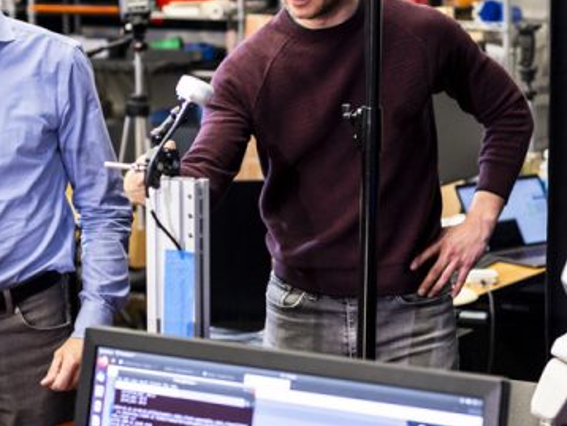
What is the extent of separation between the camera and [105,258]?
88.5 inches

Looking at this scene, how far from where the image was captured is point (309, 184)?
2.28 m

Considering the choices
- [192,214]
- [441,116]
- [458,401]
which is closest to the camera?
[458,401]

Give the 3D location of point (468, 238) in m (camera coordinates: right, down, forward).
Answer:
(0.32, 0.04, 2.29)

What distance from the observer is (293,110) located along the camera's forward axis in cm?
227

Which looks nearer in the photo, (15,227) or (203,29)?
(15,227)

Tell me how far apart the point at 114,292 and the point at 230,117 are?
35 cm

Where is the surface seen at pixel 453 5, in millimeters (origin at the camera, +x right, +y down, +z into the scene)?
(713, -869, 5592)

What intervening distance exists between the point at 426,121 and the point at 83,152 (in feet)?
1.94

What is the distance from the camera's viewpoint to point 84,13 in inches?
276

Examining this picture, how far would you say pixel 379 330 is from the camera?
2.32 metres

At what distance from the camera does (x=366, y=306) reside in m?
1.78

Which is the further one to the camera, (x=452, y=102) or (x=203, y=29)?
(x=203, y=29)

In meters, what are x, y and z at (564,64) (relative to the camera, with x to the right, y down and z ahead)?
(0.46, -0.25, 2.20)

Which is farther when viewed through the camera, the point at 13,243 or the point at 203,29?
the point at 203,29

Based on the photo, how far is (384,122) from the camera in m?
2.25

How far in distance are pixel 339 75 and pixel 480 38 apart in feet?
10.3

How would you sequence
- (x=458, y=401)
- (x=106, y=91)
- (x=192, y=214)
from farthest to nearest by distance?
(x=106, y=91) > (x=192, y=214) > (x=458, y=401)

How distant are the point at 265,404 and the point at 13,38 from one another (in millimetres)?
1296

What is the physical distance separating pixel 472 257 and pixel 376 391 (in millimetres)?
1207

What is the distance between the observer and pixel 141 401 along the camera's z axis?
1.20 meters

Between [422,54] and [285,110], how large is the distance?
251mm

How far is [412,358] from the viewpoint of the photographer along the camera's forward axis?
233cm
